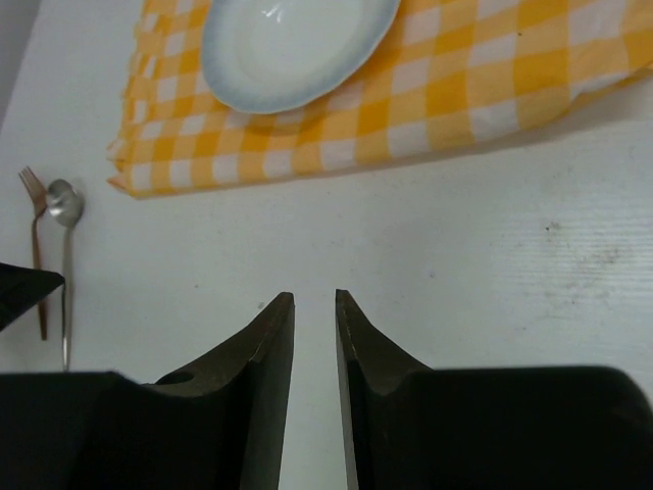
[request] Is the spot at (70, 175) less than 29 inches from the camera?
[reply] Yes.
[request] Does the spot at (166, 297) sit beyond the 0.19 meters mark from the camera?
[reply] Yes.
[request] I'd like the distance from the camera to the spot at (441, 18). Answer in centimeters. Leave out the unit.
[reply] 27.6
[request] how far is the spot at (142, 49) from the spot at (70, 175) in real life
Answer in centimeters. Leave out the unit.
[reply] 16.9
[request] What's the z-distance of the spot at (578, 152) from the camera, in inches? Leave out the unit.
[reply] 8.9
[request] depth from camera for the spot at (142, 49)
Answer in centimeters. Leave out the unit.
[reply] 43.4
